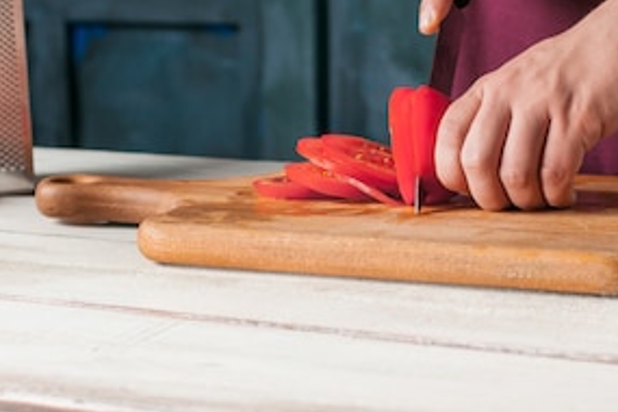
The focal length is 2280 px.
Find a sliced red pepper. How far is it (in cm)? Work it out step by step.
Location: (417, 142)
Edge pixels: (413, 87), (423, 204)
Span in the image = √((423 − 413)² + (204 − 87)²) = 117 px
Real span ≈ 7.9 cm
Distance = focal length × real span / span in the image = 2280 × 7.9 / 117 = 153.9 cm
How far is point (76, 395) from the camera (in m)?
1.175
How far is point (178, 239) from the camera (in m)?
1.430
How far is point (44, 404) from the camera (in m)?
1.166
